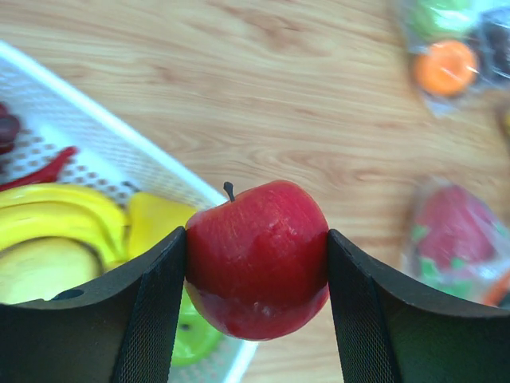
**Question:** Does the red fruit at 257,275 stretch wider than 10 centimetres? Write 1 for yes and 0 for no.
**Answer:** 0

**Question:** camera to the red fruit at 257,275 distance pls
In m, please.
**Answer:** 0.119 metres

